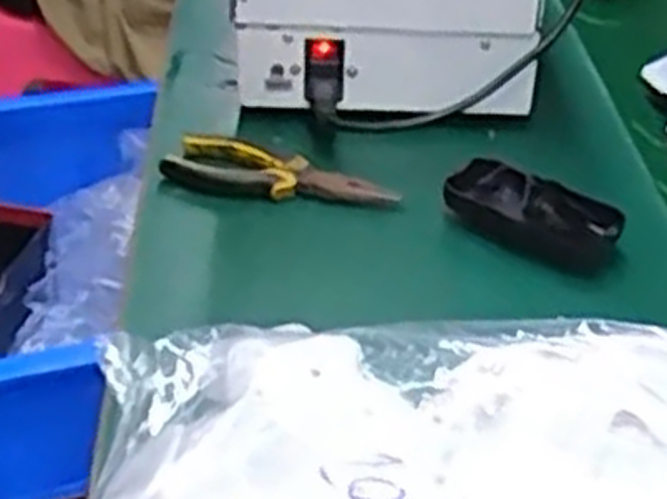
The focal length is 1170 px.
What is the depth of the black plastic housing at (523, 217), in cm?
73.0
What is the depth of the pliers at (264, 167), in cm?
76.2
